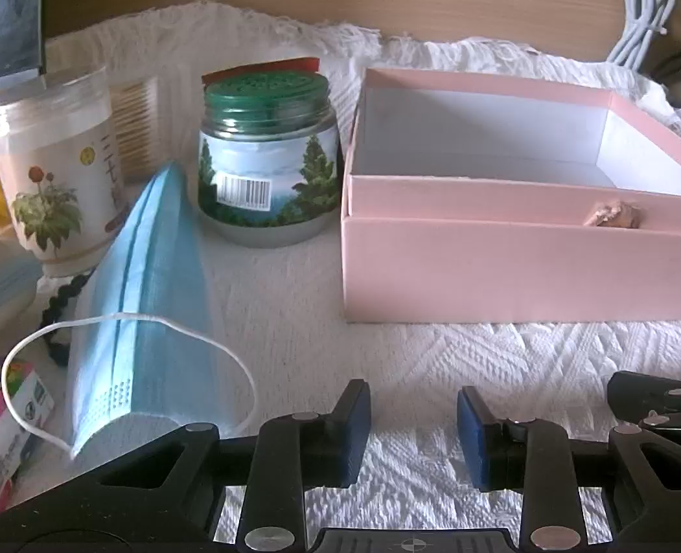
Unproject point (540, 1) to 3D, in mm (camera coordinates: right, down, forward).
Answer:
(175, -257, 369)

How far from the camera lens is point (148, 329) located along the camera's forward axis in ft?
0.494

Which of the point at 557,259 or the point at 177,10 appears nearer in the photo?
the point at 557,259

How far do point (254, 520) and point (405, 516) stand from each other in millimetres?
80

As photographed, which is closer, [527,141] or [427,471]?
[427,471]

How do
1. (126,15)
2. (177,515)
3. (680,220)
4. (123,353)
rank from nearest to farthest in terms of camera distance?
(177,515) → (123,353) → (680,220) → (126,15)

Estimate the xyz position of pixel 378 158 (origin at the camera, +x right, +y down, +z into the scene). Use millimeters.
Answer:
(27, -86, 346)

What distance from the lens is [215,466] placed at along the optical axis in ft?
0.286

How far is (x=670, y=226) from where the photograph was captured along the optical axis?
171 mm

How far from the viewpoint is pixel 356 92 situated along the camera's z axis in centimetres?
37.1

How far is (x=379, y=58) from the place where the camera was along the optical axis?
1.256ft

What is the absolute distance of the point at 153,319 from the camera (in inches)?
6.02

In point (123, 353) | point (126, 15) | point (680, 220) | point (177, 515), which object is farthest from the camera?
point (126, 15)

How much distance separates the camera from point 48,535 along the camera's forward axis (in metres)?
0.055

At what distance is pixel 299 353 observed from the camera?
192mm

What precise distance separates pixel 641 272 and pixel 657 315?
3.1 centimetres

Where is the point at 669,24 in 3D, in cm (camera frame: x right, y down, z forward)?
(30.8, -25.1, 34.5)

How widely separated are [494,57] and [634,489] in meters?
0.407

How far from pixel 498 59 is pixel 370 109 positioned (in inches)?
5.71

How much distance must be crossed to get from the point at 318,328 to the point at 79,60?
0.323 metres

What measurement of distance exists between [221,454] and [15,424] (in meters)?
0.104

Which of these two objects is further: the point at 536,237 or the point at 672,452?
the point at 536,237

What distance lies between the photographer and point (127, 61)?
0.348 m
